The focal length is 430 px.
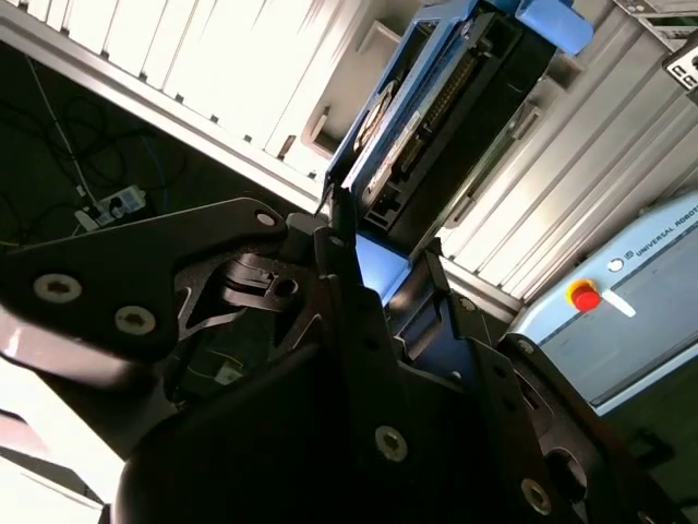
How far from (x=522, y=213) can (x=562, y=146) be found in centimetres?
8.3

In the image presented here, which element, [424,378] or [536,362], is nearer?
[424,378]

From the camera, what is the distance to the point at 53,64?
1.393 ft

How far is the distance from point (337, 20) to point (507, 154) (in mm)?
222

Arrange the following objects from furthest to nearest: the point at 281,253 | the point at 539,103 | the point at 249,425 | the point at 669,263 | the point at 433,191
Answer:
the point at 669,263 → the point at 539,103 → the point at 433,191 → the point at 281,253 → the point at 249,425

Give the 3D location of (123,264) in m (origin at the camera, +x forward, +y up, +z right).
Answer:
(0.076, -0.001, -0.039)

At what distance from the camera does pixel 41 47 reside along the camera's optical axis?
419mm

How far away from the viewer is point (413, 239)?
13.8 cm

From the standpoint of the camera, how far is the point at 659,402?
179.4 cm

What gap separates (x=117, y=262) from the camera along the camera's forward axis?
0.246ft

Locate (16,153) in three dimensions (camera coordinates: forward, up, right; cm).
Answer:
(125.3, 31.2, -97.1)

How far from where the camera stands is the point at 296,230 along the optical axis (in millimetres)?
117

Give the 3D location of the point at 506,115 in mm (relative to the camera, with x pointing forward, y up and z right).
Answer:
(124, 42, 46)

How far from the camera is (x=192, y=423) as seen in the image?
0.201 ft

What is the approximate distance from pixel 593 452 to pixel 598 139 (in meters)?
0.464

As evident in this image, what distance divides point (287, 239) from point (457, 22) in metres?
0.085

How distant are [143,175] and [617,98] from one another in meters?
1.236

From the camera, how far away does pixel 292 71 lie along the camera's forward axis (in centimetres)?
43.2

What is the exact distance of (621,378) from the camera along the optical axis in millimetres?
591

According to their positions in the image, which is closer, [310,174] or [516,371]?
[516,371]

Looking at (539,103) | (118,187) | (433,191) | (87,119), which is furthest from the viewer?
(118,187)

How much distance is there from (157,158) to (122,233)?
1.330m

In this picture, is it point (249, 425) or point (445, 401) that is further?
point (445, 401)
